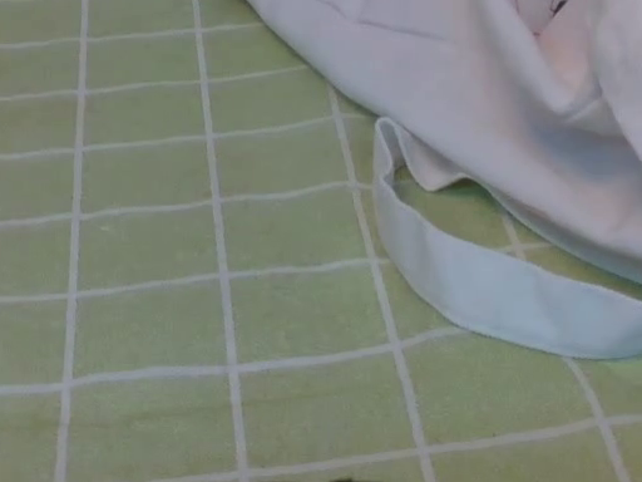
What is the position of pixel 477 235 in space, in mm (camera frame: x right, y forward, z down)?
(50, 367, -2)

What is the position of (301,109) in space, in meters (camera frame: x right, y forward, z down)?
(-0.007, 0.426, -0.049)

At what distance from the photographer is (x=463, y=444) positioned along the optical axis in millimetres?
297

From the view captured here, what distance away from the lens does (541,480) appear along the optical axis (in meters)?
0.288

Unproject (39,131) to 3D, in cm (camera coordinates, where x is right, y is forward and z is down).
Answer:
(-10.4, 41.9, -4.1)

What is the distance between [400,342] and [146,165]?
0.410 ft

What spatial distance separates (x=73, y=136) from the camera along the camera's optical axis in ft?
1.362

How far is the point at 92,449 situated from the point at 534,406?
12.0cm

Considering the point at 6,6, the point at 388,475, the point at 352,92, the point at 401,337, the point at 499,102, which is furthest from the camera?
the point at 6,6

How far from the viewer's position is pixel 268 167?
1.304 feet

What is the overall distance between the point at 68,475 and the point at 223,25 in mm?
241

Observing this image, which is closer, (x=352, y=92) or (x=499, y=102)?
(x=499, y=102)

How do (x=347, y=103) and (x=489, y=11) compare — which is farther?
(x=347, y=103)

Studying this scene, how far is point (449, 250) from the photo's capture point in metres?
0.324

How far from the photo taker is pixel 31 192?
1.277ft

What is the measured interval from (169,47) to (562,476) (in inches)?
10.09

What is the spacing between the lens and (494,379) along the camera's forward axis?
31.4 cm

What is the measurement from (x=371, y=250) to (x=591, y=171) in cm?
7.2

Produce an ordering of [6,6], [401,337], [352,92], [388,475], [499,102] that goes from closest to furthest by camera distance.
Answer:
[388,475], [401,337], [499,102], [352,92], [6,6]

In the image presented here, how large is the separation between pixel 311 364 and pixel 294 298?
2.9 cm

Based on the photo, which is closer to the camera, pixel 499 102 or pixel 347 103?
pixel 499 102

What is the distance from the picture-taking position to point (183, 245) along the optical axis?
36.4cm

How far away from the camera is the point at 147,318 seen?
33.8 centimetres
